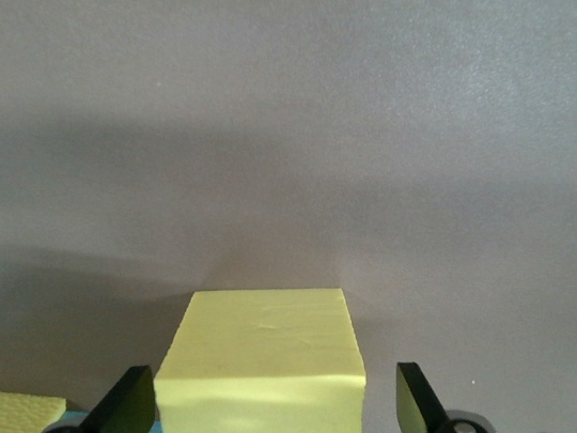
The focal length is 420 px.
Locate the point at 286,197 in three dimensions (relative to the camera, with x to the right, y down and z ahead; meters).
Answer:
(-0.001, -0.008, 0.168)

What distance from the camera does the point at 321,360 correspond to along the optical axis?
0.125m

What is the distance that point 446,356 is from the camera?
0.187 metres

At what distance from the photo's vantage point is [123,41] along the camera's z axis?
15.4 cm

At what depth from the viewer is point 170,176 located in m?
0.166

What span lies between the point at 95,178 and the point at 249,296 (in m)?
0.078

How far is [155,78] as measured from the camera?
157 mm

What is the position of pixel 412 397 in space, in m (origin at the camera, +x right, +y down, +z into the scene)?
(0.038, 0.055, 0.123)

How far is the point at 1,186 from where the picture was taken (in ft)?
0.549

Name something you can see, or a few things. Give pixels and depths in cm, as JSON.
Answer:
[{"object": "yellow block", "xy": [262, 381], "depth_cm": 11.8}]

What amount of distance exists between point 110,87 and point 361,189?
10.4cm

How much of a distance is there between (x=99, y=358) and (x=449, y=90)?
0.187m

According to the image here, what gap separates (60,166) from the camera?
165 millimetres

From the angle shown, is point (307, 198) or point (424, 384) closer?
point (424, 384)

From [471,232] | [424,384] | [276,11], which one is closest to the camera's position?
[424,384]

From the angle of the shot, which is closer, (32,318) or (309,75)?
(309,75)

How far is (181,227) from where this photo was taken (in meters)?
0.171

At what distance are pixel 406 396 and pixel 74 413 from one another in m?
0.155
